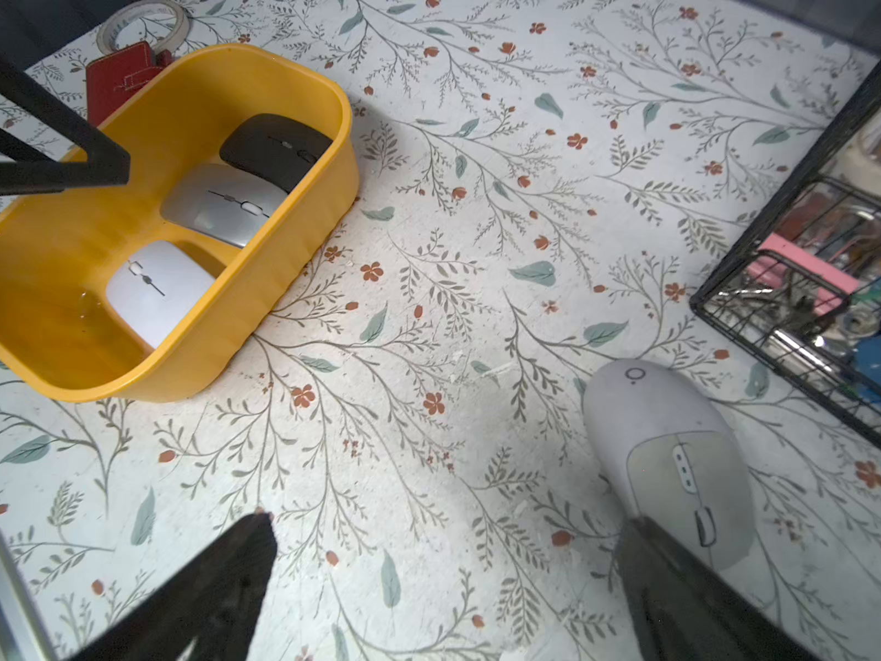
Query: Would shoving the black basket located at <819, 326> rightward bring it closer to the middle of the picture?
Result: no
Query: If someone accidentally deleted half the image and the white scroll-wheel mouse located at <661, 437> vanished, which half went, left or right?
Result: right
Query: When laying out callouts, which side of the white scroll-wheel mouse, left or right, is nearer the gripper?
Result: left
